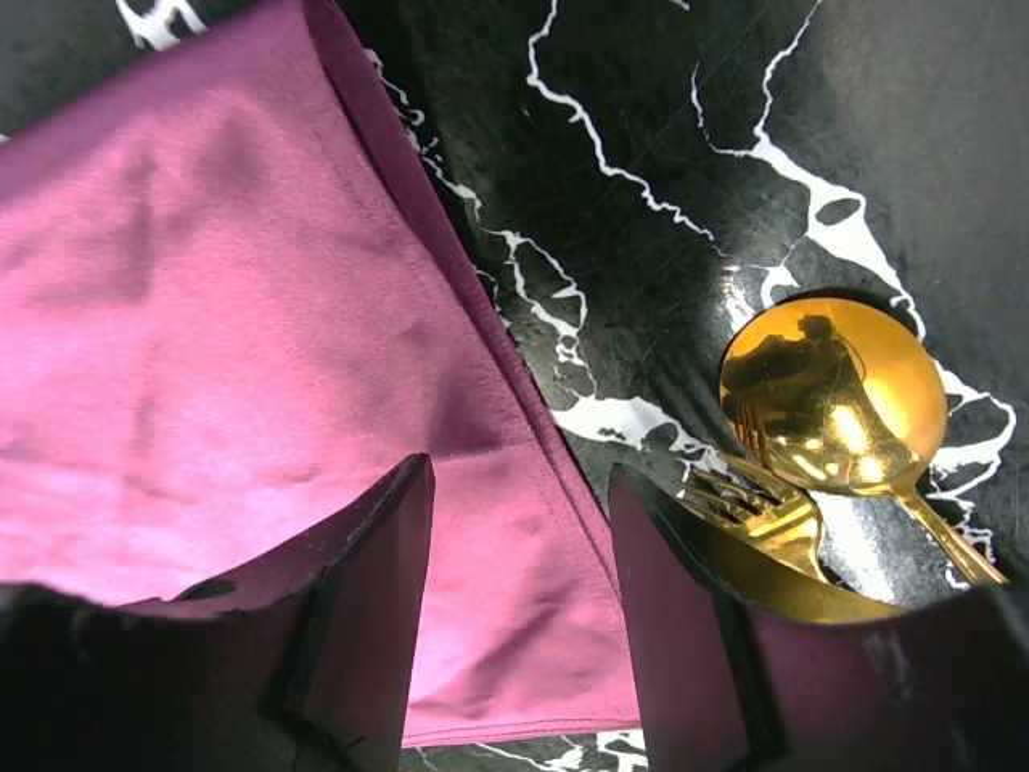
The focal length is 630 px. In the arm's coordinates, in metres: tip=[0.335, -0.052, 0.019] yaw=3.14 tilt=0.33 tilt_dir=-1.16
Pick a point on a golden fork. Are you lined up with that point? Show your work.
Golden fork: at (769, 515)
Where the gripper would land: (519, 446)
Error right in the image ≈ 0.063 m
Error up in the image ≈ -0.015 m
Image right, in the arm's axes = (cos(yaw), sin(yaw)) = (cos(3.14), sin(3.14)) = (-1.000, 0.002)
Image up, in the arm's axes = (-sin(yaw), cos(yaw)) = (-0.002, -1.000)
Move = error right × image right + error up × image up = 0.063 × (-1.000, 0.002) + (-0.015) × (-0.002, -1.000) = (-0.063, 0.015) m
Goal = tip + move = (0.335, -0.052) + (-0.063, 0.015) = (0.272, -0.037) m
Distance to move = √((-0.063)² + 0.015²) = 0.065 m
Lined up (within 0.02 m)? 0.065 ≥ 0.02, so no
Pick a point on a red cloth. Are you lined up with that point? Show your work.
Red cloth: at (248, 317)
Where the gripper would land: (519, 446)
Error right in the image ≈ -0.063 m
Error up in the image ≈ 0.034 m
Image right, in the arm's axes = (cos(yaw), sin(yaw)) = (cos(3.14), sin(3.14)) = (-1.000, 0.002)
Image up, in the arm's axes = (-sin(yaw), cos(yaw)) = (-0.002, -1.000)
Move = error right × image right + error up × image up = -0.063 × (-1.000, 0.002) + 0.034 × (-0.002, -1.000) = (0.063, -0.034) m
Goal = tip + move = (0.335, -0.052) + (0.063, -0.034) = (0.398, -0.086) m
Distance to move = √(0.063² + (-0.034)²) = 0.072 m
Lined up (within 0.02 m)? 0.072 ≥ 0.02, so no
